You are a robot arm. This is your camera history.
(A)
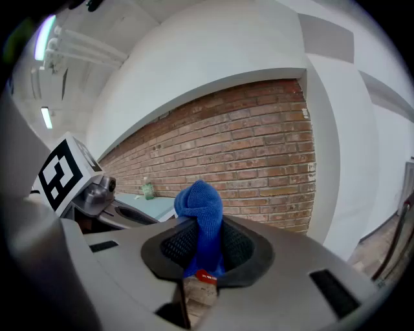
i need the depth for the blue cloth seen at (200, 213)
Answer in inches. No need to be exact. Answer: 4 in
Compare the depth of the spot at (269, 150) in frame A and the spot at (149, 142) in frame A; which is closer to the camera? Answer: the spot at (269, 150) in frame A
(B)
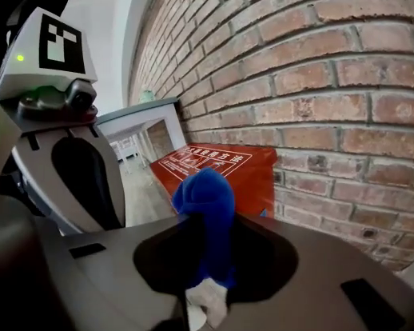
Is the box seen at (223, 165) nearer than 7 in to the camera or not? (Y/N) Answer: N
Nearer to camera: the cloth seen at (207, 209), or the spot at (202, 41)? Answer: the cloth seen at (207, 209)
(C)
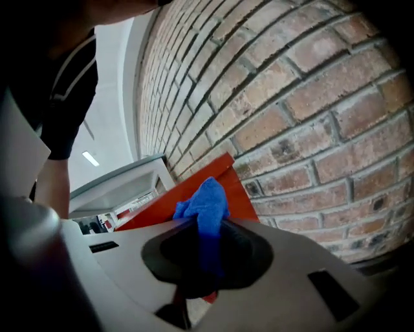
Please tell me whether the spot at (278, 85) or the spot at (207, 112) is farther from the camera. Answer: the spot at (207, 112)
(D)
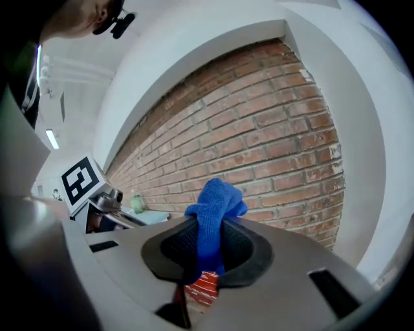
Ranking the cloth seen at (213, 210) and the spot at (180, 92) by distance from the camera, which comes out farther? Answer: the spot at (180, 92)
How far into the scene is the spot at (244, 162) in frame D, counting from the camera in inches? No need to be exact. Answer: 14 in
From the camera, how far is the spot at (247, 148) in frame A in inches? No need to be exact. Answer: 21 in
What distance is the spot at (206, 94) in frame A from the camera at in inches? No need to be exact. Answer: 21 in
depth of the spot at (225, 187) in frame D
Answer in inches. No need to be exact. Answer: 4 in
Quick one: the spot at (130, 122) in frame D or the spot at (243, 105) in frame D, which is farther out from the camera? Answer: the spot at (130, 122) in frame D
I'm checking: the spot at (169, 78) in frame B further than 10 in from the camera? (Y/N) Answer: Y
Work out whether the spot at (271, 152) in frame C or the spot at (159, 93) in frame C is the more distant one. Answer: the spot at (159, 93) in frame C
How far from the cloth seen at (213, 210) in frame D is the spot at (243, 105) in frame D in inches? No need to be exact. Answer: 15 in
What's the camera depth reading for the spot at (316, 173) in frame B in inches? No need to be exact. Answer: 8 in
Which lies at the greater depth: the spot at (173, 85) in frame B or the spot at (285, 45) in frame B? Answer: the spot at (173, 85) in frame B
